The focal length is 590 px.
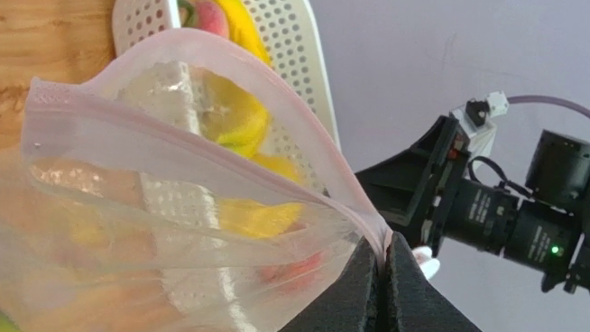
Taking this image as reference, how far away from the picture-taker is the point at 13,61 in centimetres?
43.0

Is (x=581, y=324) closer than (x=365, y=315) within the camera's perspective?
No

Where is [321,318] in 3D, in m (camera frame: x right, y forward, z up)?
(0.004, 0.091, -0.024)

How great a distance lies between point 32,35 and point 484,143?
376 mm

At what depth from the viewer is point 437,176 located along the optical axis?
1.522 ft

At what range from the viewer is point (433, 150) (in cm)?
46.8

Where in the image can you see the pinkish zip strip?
(194,144)

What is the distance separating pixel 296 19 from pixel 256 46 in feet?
0.329

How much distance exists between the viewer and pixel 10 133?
42.0 cm

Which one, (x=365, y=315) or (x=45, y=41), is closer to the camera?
(x=365, y=315)

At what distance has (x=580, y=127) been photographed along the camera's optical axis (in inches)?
25.19

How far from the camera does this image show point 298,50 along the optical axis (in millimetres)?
643

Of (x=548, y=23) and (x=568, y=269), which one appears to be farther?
(x=548, y=23)

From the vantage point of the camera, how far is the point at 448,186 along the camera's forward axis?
46.9 centimetres

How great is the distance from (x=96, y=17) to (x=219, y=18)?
0.096 metres

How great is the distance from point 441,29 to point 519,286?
34.7 centimetres

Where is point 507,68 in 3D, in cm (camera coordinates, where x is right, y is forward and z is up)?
(25.1, 66.4, 11.6)

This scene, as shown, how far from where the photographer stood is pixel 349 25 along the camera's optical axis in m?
0.743
